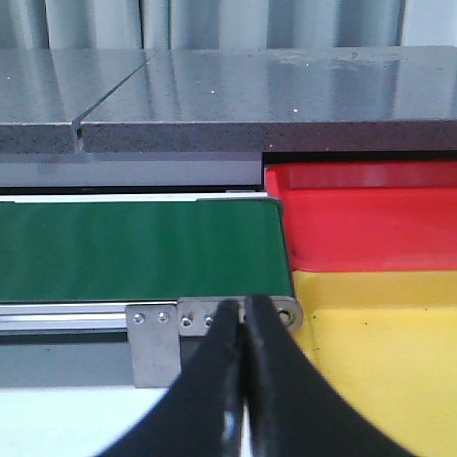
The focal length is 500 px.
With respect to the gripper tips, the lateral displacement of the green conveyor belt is 11 cm left.
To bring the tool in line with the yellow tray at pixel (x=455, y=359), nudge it right.
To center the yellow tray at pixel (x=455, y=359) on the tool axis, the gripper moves 15 cm right and 17 cm down.
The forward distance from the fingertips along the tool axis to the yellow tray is 21 cm.
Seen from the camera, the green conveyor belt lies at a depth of 39 cm.
